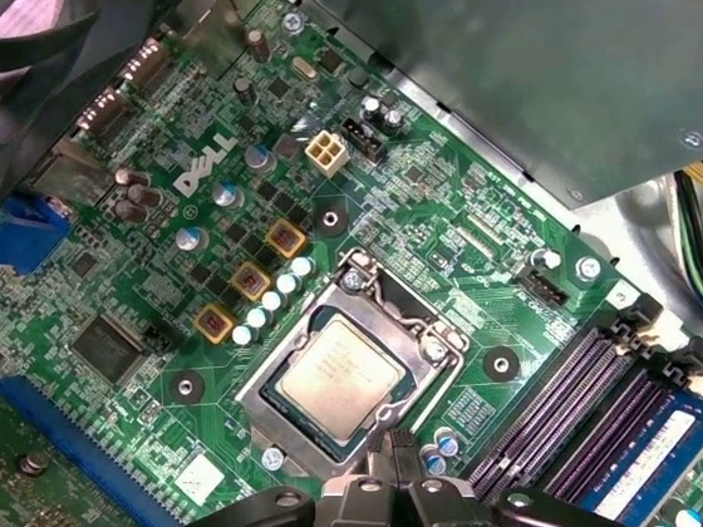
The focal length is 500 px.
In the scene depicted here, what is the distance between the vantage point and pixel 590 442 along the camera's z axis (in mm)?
155

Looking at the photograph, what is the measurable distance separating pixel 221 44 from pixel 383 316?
0.345ft

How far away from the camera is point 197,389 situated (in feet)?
0.56

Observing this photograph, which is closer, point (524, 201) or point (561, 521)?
point (561, 521)

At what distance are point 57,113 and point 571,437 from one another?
0.580 feet

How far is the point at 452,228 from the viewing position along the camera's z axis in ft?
0.56

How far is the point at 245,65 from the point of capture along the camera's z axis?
0.18 metres

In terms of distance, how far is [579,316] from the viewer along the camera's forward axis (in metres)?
0.17

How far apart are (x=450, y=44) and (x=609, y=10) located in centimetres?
5.7

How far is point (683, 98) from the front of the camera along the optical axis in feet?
0.30

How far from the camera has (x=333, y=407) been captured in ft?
0.53

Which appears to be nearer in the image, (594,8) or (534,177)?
(594,8)

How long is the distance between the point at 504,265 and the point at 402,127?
59mm

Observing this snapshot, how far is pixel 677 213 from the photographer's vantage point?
0.15 m

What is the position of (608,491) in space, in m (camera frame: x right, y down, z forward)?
(0.076, 0.068, 0.145)

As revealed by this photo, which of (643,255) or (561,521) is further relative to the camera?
(643,255)

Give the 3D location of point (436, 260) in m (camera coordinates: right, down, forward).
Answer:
(0.029, -0.001, 0.169)

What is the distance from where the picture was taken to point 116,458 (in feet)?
0.56

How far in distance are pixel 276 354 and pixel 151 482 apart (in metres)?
0.06

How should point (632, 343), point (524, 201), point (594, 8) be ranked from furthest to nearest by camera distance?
point (524, 201), point (632, 343), point (594, 8)

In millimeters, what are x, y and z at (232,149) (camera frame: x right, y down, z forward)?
(-42, -40, 175)

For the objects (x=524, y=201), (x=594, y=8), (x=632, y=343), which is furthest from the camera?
(x=524, y=201)

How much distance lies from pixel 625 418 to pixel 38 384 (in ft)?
0.64
